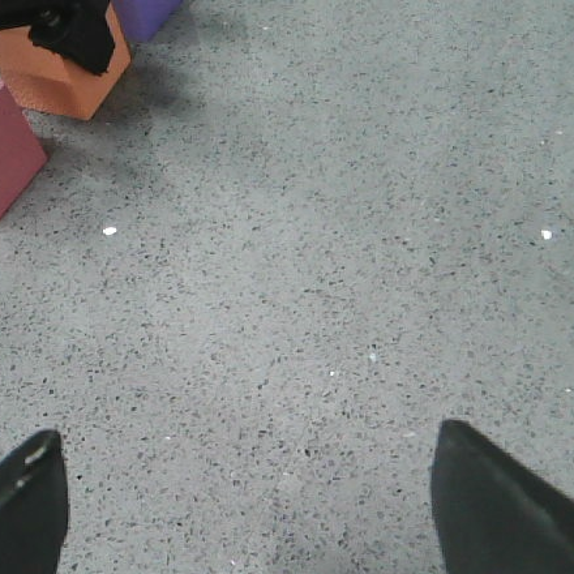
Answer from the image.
Were the purple cube at (142,26) moved across to the gripper's other side, would it appear right of the gripper in the image?
yes
Suppose someone pokes the purple cube at (142,26) so it slides left in the picture; does it go away from the centre or toward the centre of the frame?
away from the centre
